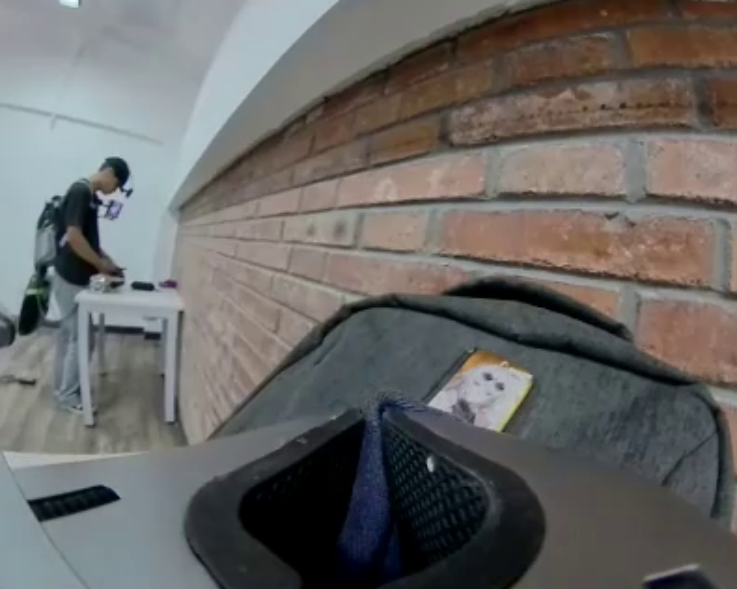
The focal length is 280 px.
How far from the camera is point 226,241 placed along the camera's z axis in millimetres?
881

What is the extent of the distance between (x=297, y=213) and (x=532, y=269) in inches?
16.67

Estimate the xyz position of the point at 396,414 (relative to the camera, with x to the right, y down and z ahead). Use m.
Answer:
(0.010, 0.046, 0.103)

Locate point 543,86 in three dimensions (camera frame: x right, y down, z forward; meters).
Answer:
(0.160, -0.187, 0.193)

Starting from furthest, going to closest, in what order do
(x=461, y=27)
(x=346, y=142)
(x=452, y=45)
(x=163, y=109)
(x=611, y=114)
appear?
(x=163, y=109), (x=346, y=142), (x=452, y=45), (x=461, y=27), (x=611, y=114)

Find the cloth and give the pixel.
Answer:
(368, 502)

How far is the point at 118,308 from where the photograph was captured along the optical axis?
1.265 metres

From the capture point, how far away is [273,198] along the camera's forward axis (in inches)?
24.02

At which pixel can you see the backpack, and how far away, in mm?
[601,390], 105 mm

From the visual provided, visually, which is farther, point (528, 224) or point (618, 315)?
point (528, 224)

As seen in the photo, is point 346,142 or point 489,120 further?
point 346,142

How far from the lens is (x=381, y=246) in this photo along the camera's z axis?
335 mm

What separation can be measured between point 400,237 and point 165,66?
3755mm

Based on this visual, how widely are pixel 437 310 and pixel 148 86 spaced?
3.786 m

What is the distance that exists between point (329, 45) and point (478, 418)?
0.419m

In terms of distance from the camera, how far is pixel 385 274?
327 millimetres

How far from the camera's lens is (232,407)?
70.0cm

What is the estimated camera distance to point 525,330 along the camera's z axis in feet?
0.496

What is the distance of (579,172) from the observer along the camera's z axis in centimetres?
17.8
